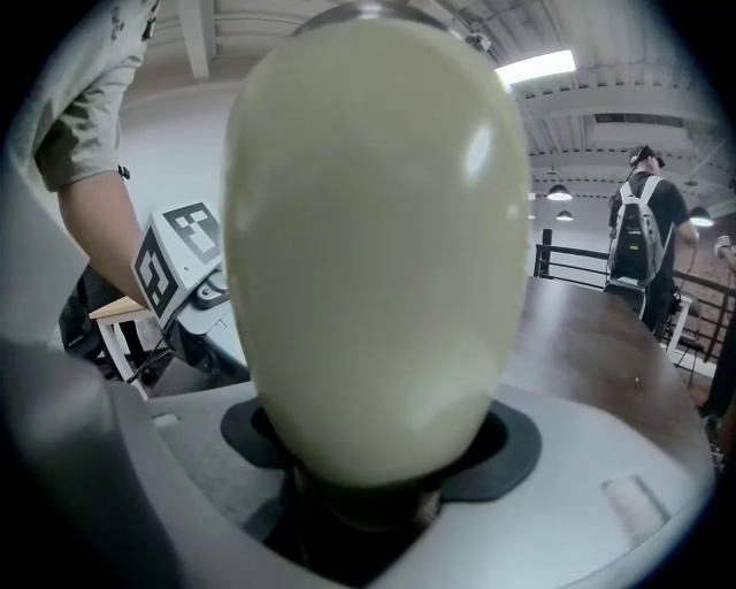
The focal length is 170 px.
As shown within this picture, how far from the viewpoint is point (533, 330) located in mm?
268

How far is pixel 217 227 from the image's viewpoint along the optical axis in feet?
3.626
